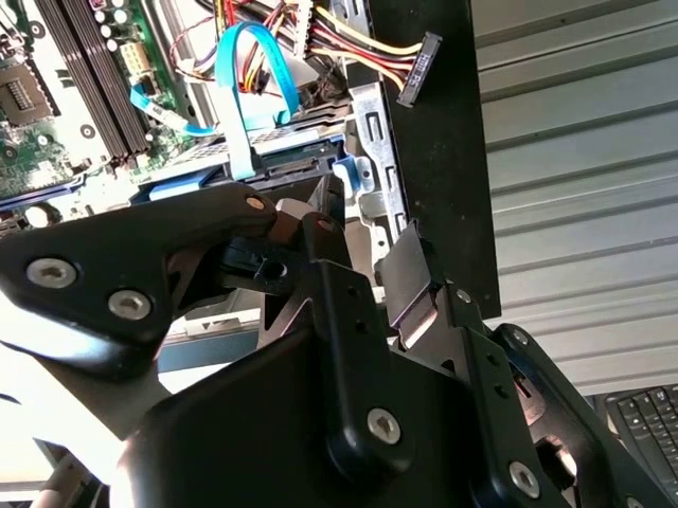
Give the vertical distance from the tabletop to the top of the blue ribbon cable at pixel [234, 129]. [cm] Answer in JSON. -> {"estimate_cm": 19.6}
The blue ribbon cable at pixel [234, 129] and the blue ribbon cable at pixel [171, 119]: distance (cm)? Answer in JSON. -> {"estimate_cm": 14.4}
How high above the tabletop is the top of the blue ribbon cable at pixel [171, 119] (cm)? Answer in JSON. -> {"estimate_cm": 6.6}
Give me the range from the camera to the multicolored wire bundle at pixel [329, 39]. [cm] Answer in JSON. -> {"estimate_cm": 15.4}
